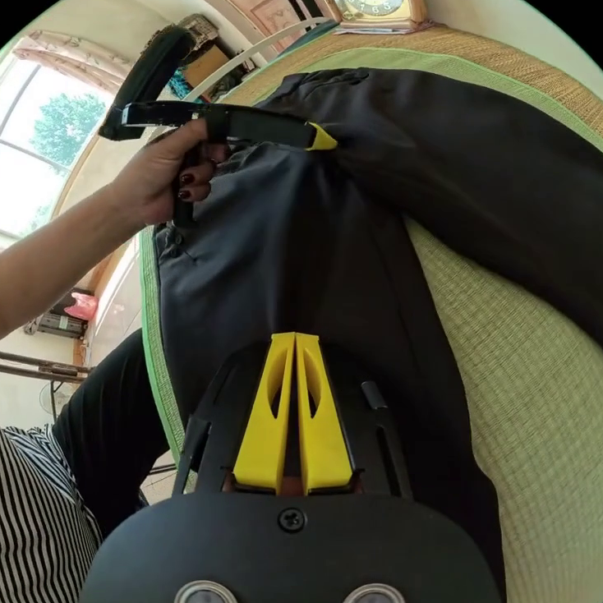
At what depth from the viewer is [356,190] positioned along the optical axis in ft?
0.555

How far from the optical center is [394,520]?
1.37 inches

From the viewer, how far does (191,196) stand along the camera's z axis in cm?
17.5

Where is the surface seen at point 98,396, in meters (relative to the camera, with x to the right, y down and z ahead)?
(-0.274, 0.114, 0.217)

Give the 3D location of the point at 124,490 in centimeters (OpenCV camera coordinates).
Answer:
(-25.7, 25.7, 19.2)

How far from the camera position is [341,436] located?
0.065 metres

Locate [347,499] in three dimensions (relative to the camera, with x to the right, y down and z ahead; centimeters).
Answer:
(1.2, 4.6, 4.1)

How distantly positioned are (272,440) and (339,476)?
24 mm

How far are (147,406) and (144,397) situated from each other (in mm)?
13

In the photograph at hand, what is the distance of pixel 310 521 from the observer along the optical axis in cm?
3.6

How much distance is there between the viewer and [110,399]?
0.221m

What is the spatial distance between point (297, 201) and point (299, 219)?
1.9 centimetres

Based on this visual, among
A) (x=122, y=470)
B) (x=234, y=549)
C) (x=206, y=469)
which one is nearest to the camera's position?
(x=234, y=549)

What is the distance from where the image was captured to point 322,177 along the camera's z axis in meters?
0.184

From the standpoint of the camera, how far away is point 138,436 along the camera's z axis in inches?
8.85

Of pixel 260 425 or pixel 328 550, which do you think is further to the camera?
pixel 260 425

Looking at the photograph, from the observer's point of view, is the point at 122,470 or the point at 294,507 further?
the point at 122,470

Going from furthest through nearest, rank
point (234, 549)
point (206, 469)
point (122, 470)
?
point (122, 470) → point (206, 469) → point (234, 549)

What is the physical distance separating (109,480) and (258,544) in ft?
1.135

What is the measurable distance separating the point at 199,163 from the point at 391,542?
0.241 m

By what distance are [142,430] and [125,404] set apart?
4.3cm

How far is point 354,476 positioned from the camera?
0.176ft
